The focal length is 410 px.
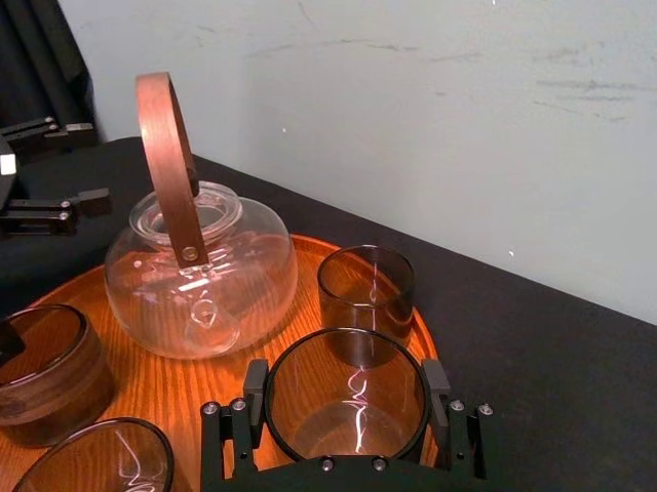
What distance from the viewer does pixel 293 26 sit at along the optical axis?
417 millimetres

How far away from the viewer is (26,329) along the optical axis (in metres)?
0.264

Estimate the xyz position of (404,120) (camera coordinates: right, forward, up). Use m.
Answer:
(0.069, 0.379, 0.124)

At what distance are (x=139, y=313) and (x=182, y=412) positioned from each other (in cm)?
7.0

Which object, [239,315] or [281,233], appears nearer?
[239,315]

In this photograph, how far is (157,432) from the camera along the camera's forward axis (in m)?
0.182

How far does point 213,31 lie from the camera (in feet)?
1.665

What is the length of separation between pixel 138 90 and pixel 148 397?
193mm

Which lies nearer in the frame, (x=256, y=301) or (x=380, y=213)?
(x=256, y=301)

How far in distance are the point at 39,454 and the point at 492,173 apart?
379mm

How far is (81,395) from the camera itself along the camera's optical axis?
23.9 centimetres

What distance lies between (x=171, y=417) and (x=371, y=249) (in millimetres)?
173

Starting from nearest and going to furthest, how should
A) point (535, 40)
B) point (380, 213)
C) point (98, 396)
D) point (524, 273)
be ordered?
point (98, 396) → point (535, 40) → point (524, 273) → point (380, 213)

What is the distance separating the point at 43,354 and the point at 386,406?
239 millimetres

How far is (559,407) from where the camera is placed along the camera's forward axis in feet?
0.812

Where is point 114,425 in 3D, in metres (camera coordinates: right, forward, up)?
(-0.102, 0.188, -0.082)

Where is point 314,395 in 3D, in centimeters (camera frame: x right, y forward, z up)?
(-0.8, 19.3, -6.9)

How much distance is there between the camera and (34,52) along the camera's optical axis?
760mm

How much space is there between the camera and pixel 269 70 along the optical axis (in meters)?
0.470

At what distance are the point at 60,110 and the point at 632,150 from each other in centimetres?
95.1

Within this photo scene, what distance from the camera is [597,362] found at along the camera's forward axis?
27.3 cm

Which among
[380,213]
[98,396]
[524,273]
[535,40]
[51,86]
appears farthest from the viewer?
[51,86]
